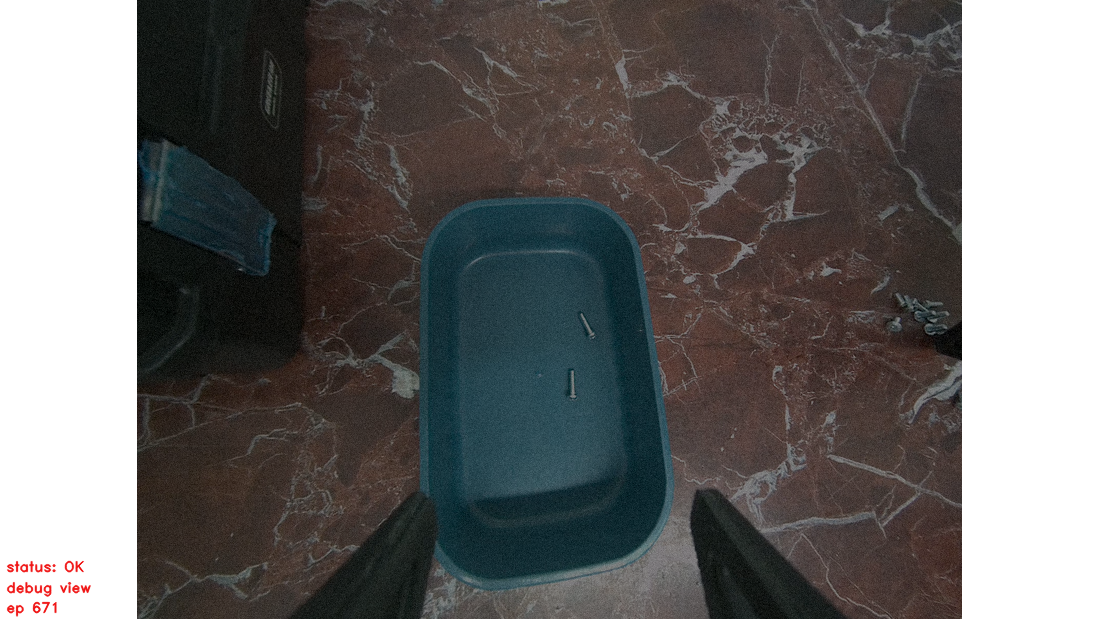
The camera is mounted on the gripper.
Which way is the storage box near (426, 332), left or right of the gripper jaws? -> left
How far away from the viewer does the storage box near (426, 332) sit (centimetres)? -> 23.6
